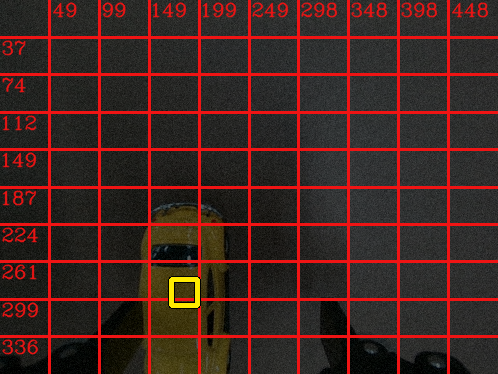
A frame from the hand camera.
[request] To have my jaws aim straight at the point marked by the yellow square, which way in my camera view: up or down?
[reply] up
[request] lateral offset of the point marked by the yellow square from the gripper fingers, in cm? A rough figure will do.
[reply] left: 2 cm
